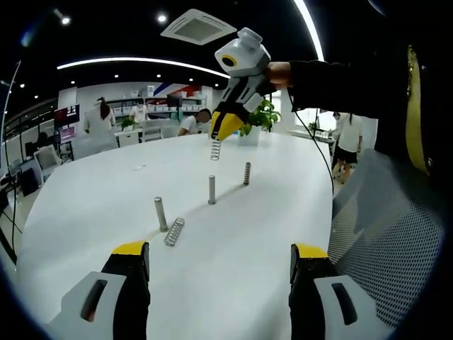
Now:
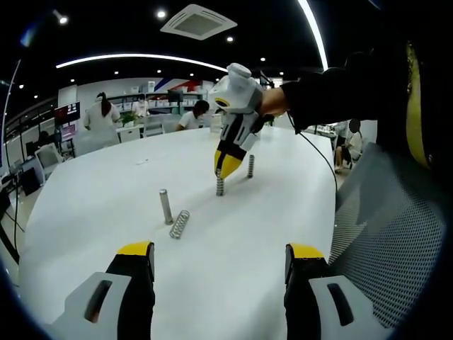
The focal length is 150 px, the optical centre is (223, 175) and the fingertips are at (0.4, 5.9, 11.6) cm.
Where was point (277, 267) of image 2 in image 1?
[278, 271]
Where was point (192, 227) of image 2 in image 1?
[187, 234]
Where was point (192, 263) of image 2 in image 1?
[186, 269]
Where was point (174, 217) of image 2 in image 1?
[169, 224]
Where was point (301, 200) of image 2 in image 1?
[298, 207]
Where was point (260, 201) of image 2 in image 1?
[256, 207]
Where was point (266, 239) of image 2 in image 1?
[263, 245]
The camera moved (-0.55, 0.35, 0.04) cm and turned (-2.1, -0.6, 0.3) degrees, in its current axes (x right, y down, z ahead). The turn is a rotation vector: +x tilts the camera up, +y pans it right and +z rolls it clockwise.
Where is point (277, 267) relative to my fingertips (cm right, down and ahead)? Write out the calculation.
Same point in image 1: (278, 271)
Lens distortion: too large to triangulate
Depth by eye ~ 14.8 cm
Right of the camera ~ 6.5 cm
Down from the camera ~ 11.1 cm
From the fingertips = (right, down, depth) - fingertips = (6.5, 11.1, 14.8) - (0.4, 5.9, 11.6) = (6.1, 5.2, 3.2) cm
Between the fingers? no
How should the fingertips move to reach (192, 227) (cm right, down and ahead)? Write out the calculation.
Same point in image 1: (187, 234)
Lens distortion: small
Without the rotation = (187, 234) rotated by (2.1, 0.6, -0.3) degrees = (189, 228)
Parallax in x = 189 - 192 = -3 px, too small to triangulate
Depth by eye ~ 21.6 cm
Right of the camera ~ -4.7 cm
Down from the camera ~ 7.9 cm
From the fingertips = (right, down, depth) - fingertips = (-4.7, 7.9, 21.6) - (0.4, 5.9, 11.6) = (-5.1, 2.0, 10.0) cm
Between the fingers? no
